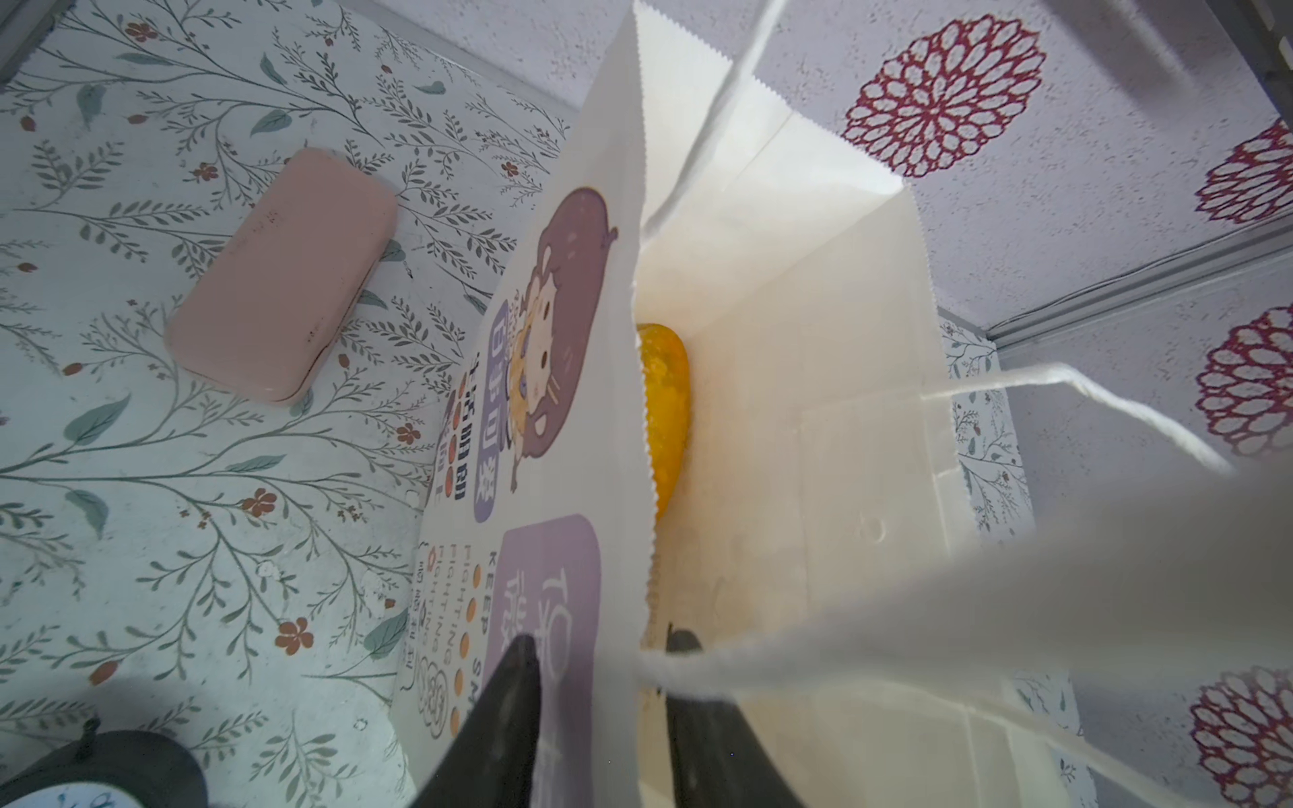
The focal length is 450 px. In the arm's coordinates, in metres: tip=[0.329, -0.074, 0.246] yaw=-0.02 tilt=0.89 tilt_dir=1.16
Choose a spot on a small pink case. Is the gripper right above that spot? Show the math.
Small pink case: at (253, 329)
Where the gripper would land: (450, 600)
Offset right in the image ≈ -0.130 m
Offset up in the image ≈ 0.145 m
Image right, in the arm's axes = (cos(yaw), sin(yaw)) = (cos(-0.02), sin(-0.02)) = (1.000, -0.020)
Image up, in the arm's axes = (-sin(yaw), cos(yaw)) = (0.020, 1.000)
Move = offset right · image right + offset up · image up = -0.130 · (1.000, -0.020) + 0.145 · (0.020, 1.000) = (-0.127, 0.148) m
Target = tip + move = (0.329, -0.074) + (-0.127, 0.148) = (0.202, 0.074) m
Length of the move = √((-0.127)² + 0.148²) = 0.195 m
Lined up (within 0.02 m)? 0.195 ≥ 0.02, so no
